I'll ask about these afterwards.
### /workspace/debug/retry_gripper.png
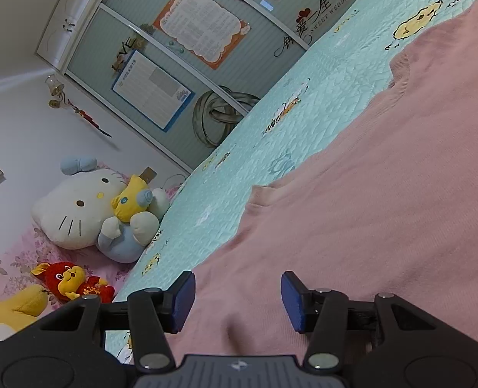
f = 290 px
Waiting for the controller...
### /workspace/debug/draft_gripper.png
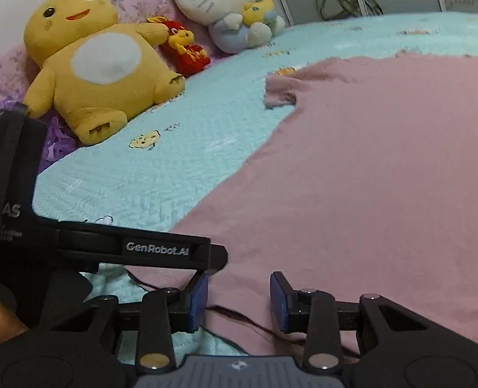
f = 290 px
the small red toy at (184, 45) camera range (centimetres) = 115
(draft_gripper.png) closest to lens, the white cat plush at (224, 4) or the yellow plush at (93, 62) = yellow plush
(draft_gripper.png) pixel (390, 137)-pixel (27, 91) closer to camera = pixel (390, 137)
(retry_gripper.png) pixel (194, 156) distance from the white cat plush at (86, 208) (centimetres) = 141
